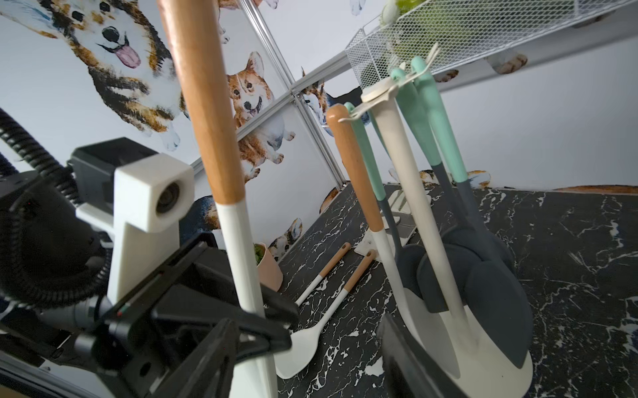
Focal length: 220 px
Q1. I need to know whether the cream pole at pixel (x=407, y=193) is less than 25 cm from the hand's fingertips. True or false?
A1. true

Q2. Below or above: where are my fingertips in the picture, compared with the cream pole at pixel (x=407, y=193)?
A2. below

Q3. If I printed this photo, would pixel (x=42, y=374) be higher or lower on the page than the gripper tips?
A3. lower

